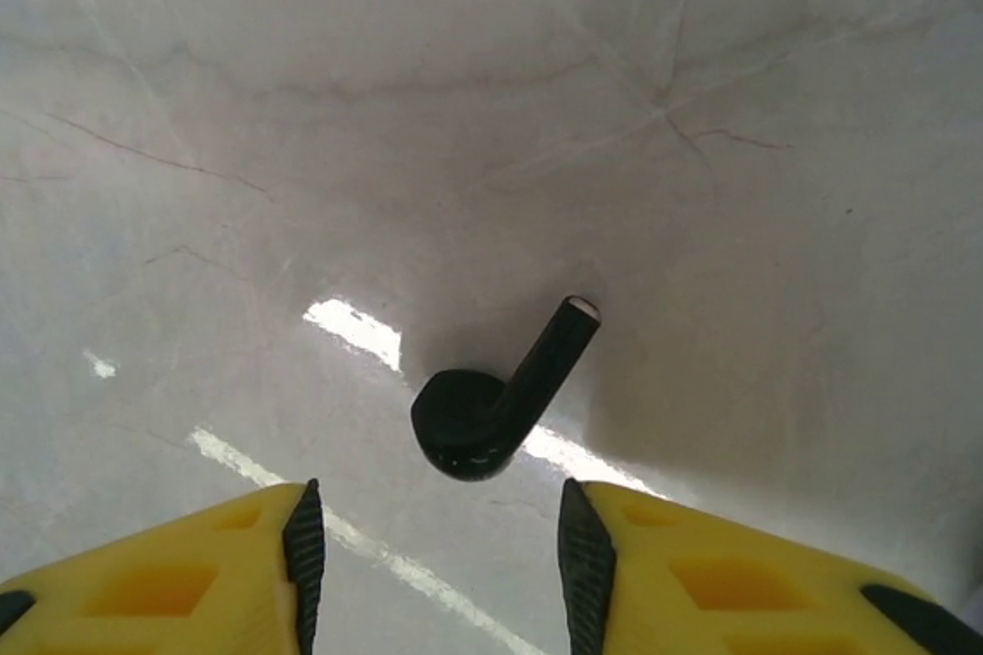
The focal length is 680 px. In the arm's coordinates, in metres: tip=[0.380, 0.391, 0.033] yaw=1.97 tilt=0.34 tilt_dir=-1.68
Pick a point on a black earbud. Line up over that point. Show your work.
Black earbud: pixel (496, 402)
Where the gripper would land: (454, 484)
Error right in the image ≈ 0.005 m
Error up in the image ≈ 0.012 m
Image right, in the arm's axes = (cos(yaw), sin(yaw)) = (cos(1.97), sin(1.97)) = (-0.389, 0.921)
Image up, in the arm's axes = (-sin(yaw), cos(yaw)) = (-0.921, -0.389)
Move = error right × image right + error up × image up = 0.005 × (-0.389, 0.921) + 0.012 × (-0.921, -0.389) = (-0.013, 0.000) m
Target = tip + move = (0.380, 0.391) + (-0.013, 0.000) = (0.367, 0.391) m
Distance to move = √((-0.013)² + 0.000²) = 0.013 m
Lined up already (within 0.02 m)? 0.013 < 0.02, so yes
